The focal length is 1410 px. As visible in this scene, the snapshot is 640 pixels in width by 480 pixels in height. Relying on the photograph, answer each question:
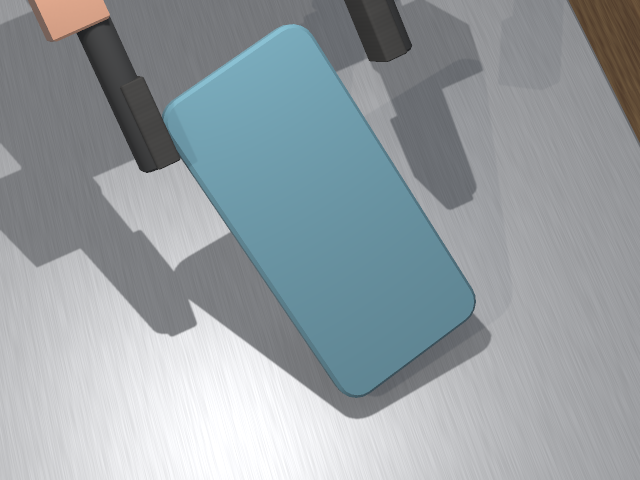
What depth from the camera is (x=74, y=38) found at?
71.9cm

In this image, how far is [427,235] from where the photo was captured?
0.60m

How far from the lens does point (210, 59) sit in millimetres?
712

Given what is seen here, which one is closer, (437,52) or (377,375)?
(377,375)

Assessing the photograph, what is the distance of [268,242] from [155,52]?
0.17 meters

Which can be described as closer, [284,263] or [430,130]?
[284,263]

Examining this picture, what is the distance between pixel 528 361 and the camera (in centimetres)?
62.5

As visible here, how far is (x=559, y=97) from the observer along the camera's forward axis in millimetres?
701

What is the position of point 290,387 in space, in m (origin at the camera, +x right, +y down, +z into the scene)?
(-0.013, 0.065, 0.618)

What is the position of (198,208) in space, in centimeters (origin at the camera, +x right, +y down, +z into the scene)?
(-5.7, -1.5, 66.6)

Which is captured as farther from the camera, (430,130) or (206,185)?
(430,130)

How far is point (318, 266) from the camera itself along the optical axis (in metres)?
0.59

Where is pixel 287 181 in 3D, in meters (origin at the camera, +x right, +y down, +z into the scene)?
(-0.013, -0.024, 0.580)

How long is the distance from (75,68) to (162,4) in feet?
0.19

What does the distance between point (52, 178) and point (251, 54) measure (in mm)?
152

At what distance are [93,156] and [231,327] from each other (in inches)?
4.57

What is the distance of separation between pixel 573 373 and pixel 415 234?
0.10 meters

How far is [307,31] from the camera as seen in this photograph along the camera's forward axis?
0.57 metres

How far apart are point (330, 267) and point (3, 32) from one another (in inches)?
9.51

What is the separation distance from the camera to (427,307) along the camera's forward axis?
1.985ft

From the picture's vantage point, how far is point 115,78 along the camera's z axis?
54.9 cm
